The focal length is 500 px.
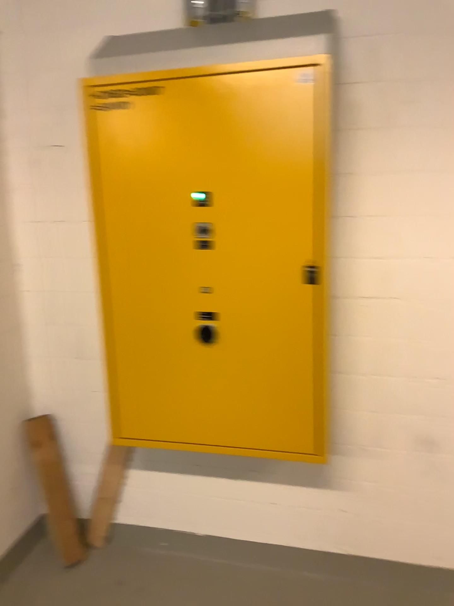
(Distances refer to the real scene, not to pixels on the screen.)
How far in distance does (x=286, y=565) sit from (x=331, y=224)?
1.44 m

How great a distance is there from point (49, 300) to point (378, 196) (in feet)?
4.61

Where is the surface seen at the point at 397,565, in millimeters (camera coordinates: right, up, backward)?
(706, -1109, -2078)

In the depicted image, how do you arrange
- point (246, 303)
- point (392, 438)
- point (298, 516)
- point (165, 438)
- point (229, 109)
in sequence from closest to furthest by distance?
point (229, 109)
point (246, 303)
point (165, 438)
point (392, 438)
point (298, 516)

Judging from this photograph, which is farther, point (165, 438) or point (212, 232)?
point (165, 438)

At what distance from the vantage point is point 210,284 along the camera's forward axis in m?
1.68

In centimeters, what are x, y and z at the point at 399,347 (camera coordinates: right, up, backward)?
(66, -19, -190)

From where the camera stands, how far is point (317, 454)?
6.57 ft

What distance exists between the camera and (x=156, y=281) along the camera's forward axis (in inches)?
67.6

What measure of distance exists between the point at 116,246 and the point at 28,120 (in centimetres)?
74

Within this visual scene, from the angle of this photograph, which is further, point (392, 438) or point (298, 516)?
point (298, 516)

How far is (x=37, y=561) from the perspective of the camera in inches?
88.6

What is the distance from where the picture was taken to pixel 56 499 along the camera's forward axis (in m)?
2.23

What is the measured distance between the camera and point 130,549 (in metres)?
2.28

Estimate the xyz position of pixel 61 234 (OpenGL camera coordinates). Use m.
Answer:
(-0.68, 0.26, -2.08)

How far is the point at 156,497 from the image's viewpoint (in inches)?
88.8

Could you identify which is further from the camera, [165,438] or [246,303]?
[165,438]

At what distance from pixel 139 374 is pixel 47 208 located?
0.82 metres

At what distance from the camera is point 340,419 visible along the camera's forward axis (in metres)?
2.00

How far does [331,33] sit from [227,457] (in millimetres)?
1640

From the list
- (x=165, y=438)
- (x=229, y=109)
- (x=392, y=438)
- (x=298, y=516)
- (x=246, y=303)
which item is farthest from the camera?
(x=298, y=516)

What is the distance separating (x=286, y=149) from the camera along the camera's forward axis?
155 cm

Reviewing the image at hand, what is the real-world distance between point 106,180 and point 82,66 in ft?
1.55
